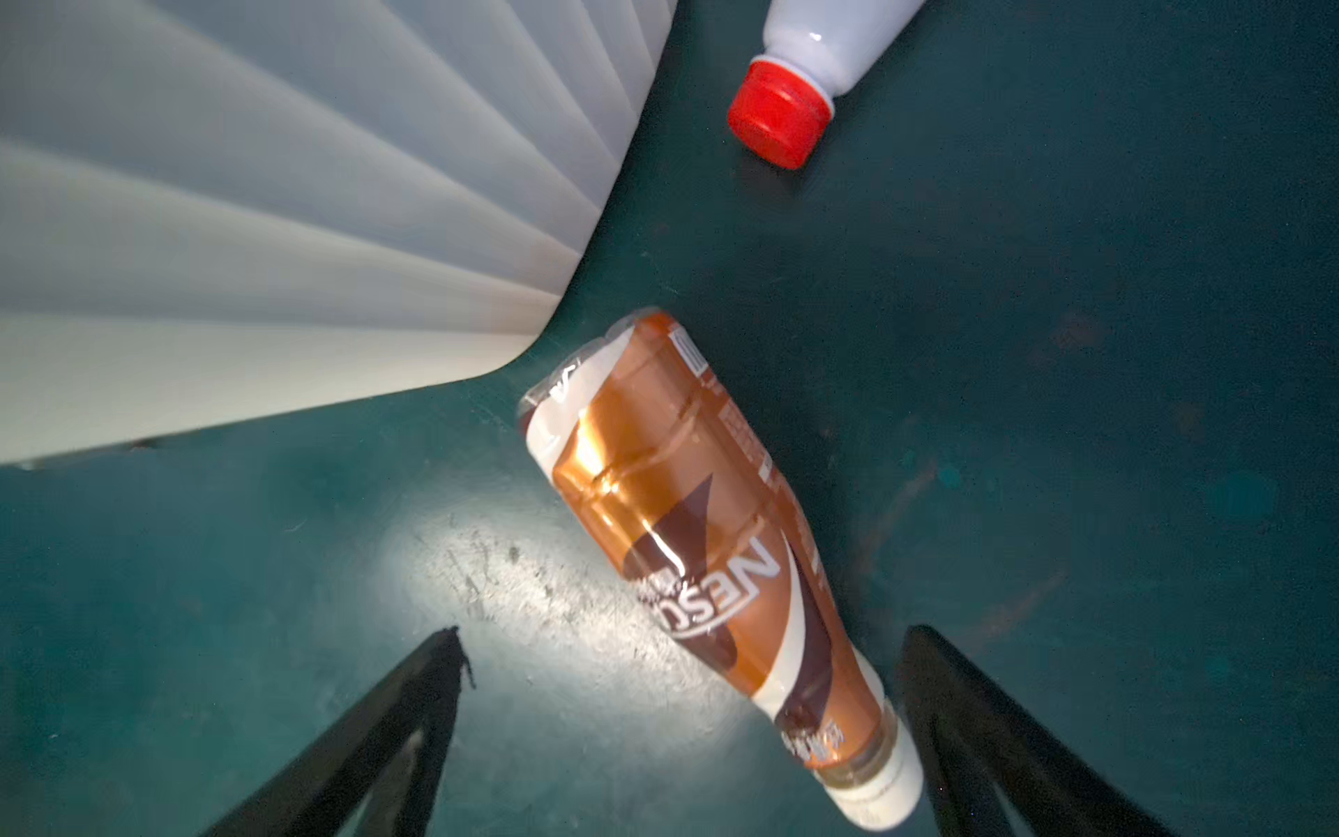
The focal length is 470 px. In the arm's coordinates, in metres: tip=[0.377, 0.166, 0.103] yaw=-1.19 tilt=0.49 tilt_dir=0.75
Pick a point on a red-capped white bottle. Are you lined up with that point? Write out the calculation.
Red-capped white bottle: pixel (825, 39)
Spot straight below the gripper: (689, 587)
Offset right in the picture ≈ 0.037 m
Offset up in the picture ≈ 0.144 m
Picture right, in the arm's axes = (cos(yaw), sin(yaw)) = (cos(-1.19), sin(-1.19)) = (0.372, -0.928)
Picture up, in the arm's axes = (-sin(yaw), cos(yaw)) = (0.928, 0.372)
Move = offset right · picture right + offset up · picture up = 0.037 · (0.372, -0.928) + 0.144 · (0.928, 0.372) = (0.147, 0.019) m
New position = tip + move = (0.377, 0.166) + (0.147, 0.019) = (0.524, 0.185) m
Length of the move = √(0.147² + 0.019²) = 0.148 m
Lined up (within 0.02 m)? 0.148 ≥ 0.02, so no
